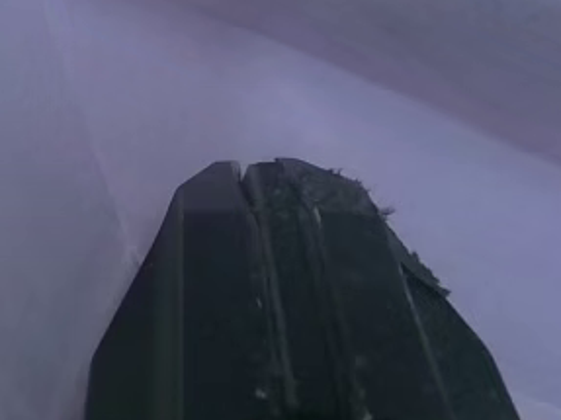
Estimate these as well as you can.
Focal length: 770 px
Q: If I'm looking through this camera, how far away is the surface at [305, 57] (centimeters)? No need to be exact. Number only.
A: 10
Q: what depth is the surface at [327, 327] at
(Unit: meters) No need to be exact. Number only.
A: 0.06
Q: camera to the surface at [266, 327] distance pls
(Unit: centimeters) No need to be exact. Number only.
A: 6
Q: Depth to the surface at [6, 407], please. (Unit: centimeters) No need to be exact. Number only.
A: 8
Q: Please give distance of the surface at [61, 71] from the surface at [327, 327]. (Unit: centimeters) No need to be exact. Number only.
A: 5
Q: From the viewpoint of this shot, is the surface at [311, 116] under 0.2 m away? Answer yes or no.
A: Yes
